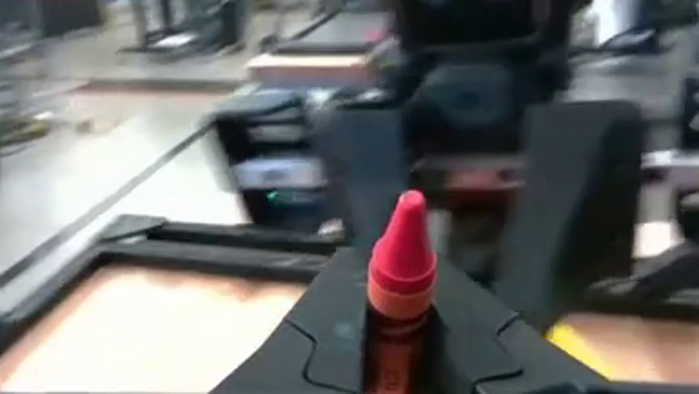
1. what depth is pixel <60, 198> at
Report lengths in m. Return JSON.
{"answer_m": 3.009}
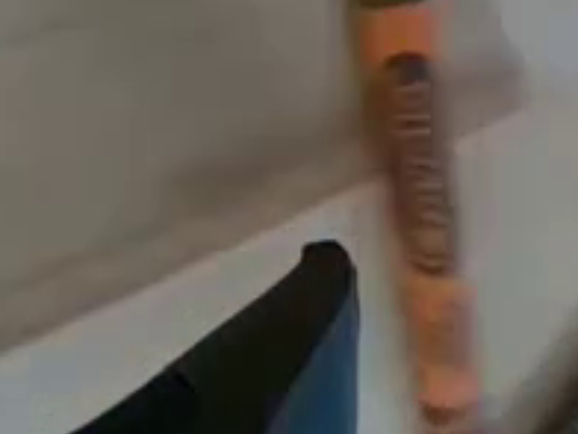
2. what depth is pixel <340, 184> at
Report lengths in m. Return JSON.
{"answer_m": 0.122}
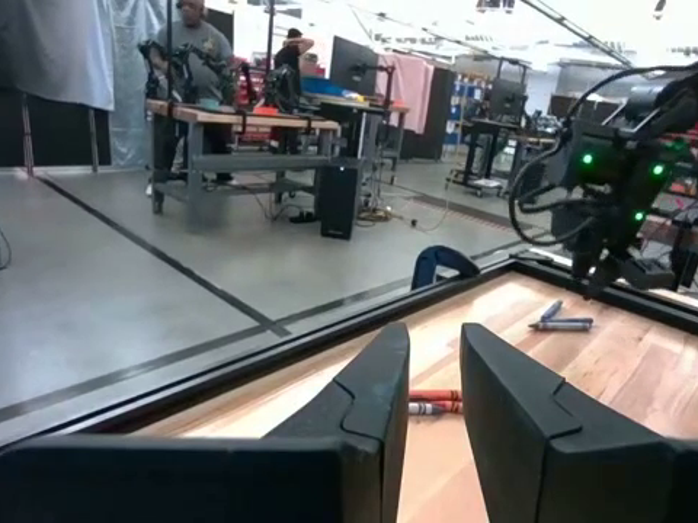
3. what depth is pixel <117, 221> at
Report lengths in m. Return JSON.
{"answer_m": 3.742}
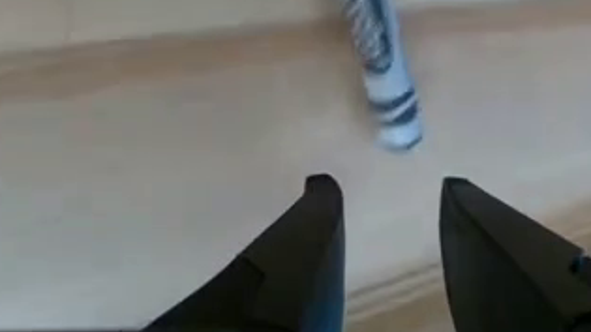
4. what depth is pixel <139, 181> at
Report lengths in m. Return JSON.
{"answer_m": 0.109}
